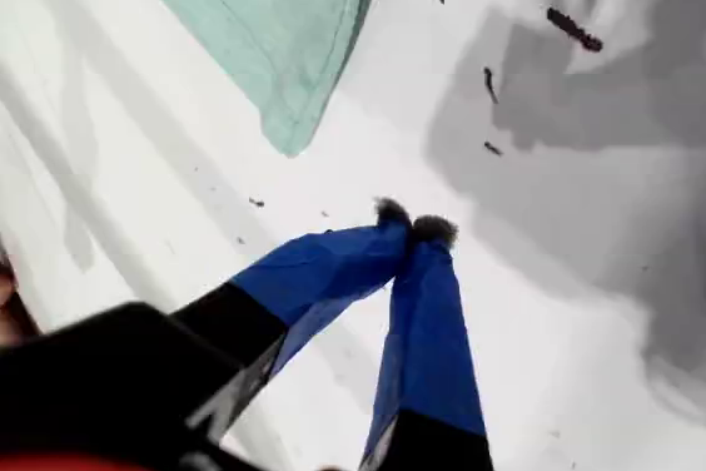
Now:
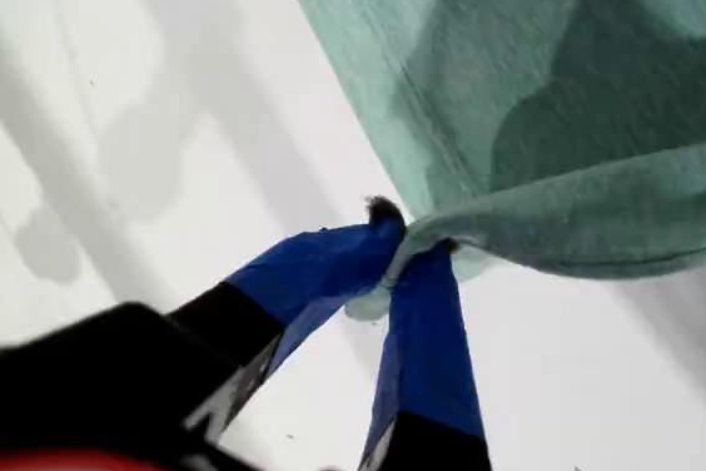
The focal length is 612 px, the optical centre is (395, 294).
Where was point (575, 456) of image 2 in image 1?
[311, 209]
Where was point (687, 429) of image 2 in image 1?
[339, 111]
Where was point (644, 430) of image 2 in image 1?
[323, 139]
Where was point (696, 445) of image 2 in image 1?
[350, 124]
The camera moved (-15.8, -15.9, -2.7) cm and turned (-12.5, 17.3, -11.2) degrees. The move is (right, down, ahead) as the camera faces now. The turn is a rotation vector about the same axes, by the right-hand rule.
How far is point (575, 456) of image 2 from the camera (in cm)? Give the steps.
Match in image 1: (311, 209)
Lens distortion: small
Corrected for the turn = (311, 209) rotated by (12.5, -17.3, 11.2) degrees = (133, 14)
Disparity in x = 133 - 575 = -442 px
Pixels from centre = 133 - 395 = -262 px
Depth = (focal length * move right - pixels from centre * move ahead) / disparity = (612 * (-15.8) - (-262) * (-2.7)) / (-442) = (-9669.6 - 707.4) / (-442) = -10377 / (-442) = 23.5 cm
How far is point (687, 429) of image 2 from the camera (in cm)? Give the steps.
Match in image 1: (339, 111)
Lens distortion: small
Corrected for the turn = (339, 111) rotated by (12.5, -17.3, 11.2) degrees = (185, -97)
Disparity in y = -97 - 429 = -526 px
Pixels from centre = -97 - 294 = -391 px
Depth = (focal length * move down - pixels from centre * move ahead) / disparity = (612 * (-15.9) - (-391) * (-2.7)) / (-526) = (-9730.8 - 1055.7) / (-526) = -10786.5 / (-526) = 20.5 cm
